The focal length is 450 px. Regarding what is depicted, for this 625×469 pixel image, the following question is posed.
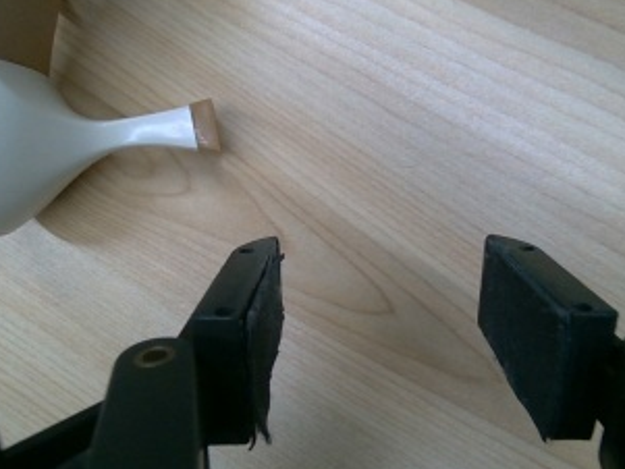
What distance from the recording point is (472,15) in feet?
0.475

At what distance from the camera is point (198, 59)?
0.154 m

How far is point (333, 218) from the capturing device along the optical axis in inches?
5.73

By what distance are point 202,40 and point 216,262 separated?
74 mm

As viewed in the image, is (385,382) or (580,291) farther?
(385,382)

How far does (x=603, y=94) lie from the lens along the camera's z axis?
0.455ft

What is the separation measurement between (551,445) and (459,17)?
0.459ft

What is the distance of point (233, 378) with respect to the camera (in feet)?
0.236

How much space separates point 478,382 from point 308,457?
5.9 cm

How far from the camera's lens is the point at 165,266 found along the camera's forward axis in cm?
15.0

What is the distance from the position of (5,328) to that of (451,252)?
0.484ft

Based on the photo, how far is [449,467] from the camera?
5.39 inches

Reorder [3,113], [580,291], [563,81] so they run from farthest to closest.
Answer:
[563,81]
[3,113]
[580,291]

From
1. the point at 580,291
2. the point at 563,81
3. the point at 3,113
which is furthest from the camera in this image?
the point at 563,81

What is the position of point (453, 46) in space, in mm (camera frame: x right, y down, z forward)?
(46, -62, 145)

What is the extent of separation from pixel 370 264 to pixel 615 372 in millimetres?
84

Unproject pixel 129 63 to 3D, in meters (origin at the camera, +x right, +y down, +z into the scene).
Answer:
(-0.061, -0.057, 0.156)

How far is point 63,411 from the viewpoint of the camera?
0.151 m

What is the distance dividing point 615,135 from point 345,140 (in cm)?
8.7

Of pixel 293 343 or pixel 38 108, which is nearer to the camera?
pixel 38 108

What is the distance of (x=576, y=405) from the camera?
69mm

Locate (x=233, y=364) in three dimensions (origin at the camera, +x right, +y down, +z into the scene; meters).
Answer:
(-0.012, 0.020, 0.071)
